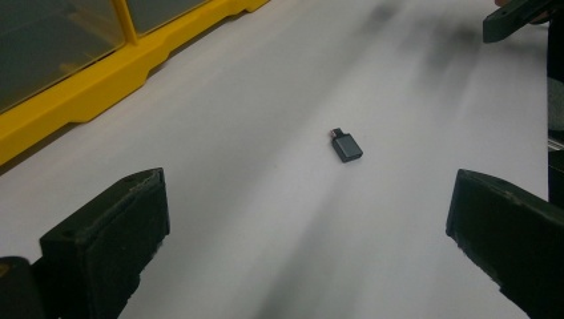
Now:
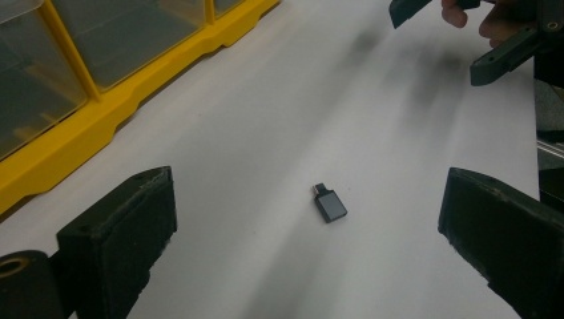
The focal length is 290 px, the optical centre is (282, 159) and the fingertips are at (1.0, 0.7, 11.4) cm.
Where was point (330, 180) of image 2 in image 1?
[347, 126]
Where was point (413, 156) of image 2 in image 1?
[425, 113]
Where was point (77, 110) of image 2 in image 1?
[115, 51]
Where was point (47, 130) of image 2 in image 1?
[87, 66]
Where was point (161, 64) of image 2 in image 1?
[191, 17]
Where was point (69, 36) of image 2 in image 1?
out of view
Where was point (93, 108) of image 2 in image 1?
[130, 50]
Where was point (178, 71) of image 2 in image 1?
[206, 28]
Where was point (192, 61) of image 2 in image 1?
[218, 21]
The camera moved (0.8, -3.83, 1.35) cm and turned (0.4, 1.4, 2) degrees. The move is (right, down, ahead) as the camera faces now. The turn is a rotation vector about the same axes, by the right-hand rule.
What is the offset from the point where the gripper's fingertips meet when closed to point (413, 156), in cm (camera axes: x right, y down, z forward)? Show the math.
Match in image 1: (425, 113)
Lens distortion: small
With the camera's turn undone = (425, 113) rotated by (-0.4, -1.4, -2) degrees = (415, 111)
Disparity in y = 111 - 156 = -45 px
Pixels from centre = 111 - 159 = -48 px
Depth = (focal length * move down - pixels from centre * move ahead) / disparity = (290 * (-3.83) - (-48) * 1.35) / (-45) = (-1110.7 - (-64.8)) / (-45) = -1045.9 / (-45) = 23.2 cm
Right of the camera = (x - centre x) * depth / focal length = (413 - 282) * 23.2 / 290 = 10.5 cm
Down from the camera = (y - centre y) * depth / focal length = (156 - 159) * 23.2 / 290 = -0.2 cm
From the fingertips = (right, down, depth) - fingertips = (10.5, -0.2, 23.2) - (1.0, 0.7, 11.4) = (9.5, -0.9, 11.8) cm
Between the fingers? no
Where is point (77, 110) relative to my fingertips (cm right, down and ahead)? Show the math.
Match in image 1: (115, 51)
Lens distortion: small
With the camera's turn undone = (115, 51) rotated by (-0.4, -1.4, -2) degrees = (102, 58)
Disparity in y = 58 - 110 = -52 px
Pixels from centre = 58 - 159 = -101 px
Depth = (focal length * move down - pixels from centre * move ahead) / disparity = (290 * (-3.83) - (-101) * 1.35) / (-52) = (-1110.7 - (-136.35)) / (-52) = -974.35 / (-52) = 18.7 cm
Right of the camera = (x - centre x) * depth / focal length = (77 - 282) * 18.7 / 290 = -13.2 cm
Down from the camera = (y - centre y) * depth / focal length = (110 - 159) * 18.7 / 290 = -3.2 cm
From the fingertips = (right, down, depth) - fingertips = (-13.2, -3.2, 18.7) - (1.0, 0.7, 11.4) = (-14.2, -3.9, 7.3) cm
Between the fingers? no
